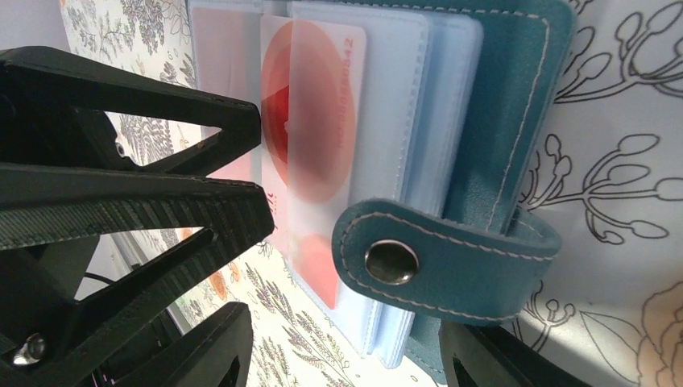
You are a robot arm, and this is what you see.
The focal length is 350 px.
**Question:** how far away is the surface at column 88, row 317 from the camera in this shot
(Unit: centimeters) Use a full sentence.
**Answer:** Measured from the camera, the surface at column 88, row 317 is 9.1 centimeters away.

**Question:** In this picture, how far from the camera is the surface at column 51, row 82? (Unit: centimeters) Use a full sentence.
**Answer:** The surface at column 51, row 82 lies at roughly 10.8 centimeters from the camera.

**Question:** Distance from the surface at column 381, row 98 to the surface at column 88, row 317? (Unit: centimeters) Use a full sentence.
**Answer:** The estimated distance from the surface at column 381, row 98 to the surface at column 88, row 317 is 9.4 centimeters.

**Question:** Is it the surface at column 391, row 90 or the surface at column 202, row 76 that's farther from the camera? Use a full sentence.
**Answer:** Between the surface at column 391, row 90 and the surface at column 202, row 76, the object deeper in the scene is the surface at column 202, row 76.

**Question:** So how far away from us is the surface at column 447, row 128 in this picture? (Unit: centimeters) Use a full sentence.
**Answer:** The camera is separated from the surface at column 447, row 128 by 7.1 centimeters.

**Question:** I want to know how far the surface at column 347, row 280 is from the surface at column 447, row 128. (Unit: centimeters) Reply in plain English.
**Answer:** Straight-line distance, the surface at column 347, row 280 to the surface at column 447, row 128: 3.6 centimeters.

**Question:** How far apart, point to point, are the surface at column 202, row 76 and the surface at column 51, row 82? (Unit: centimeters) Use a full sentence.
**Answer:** Going straight from the surface at column 202, row 76 to the surface at column 51, row 82 covers 5.3 centimeters.

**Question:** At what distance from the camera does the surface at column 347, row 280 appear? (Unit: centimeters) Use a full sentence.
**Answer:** Measured from the camera, the surface at column 347, row 280 is 6.6 centimeters away.

